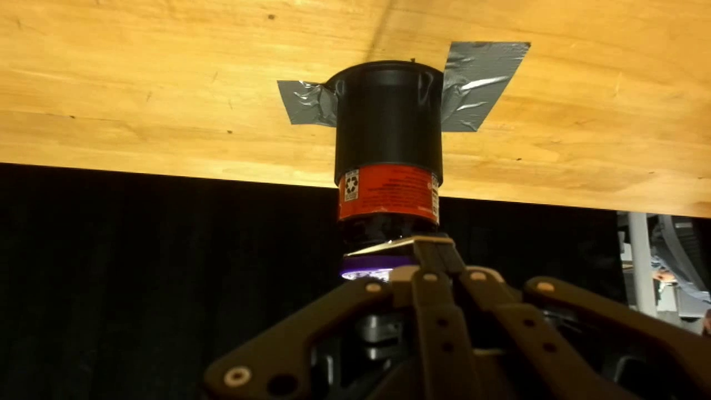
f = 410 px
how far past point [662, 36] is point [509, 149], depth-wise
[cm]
16.6

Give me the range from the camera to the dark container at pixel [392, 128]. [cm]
27.0

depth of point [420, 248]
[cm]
15.1

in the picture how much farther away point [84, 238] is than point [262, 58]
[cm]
38.2

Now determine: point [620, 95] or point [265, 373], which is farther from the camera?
point [620, 95]

